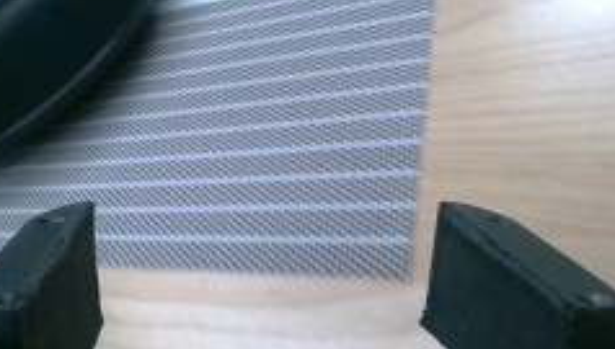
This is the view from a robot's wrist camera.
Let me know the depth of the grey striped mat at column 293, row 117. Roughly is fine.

0.22 m

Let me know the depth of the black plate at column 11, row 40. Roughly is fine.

0.34 m

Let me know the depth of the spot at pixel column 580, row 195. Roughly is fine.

0.17 m

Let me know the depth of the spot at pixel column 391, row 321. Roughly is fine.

0.16 m

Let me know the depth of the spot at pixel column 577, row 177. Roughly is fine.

0.17 m

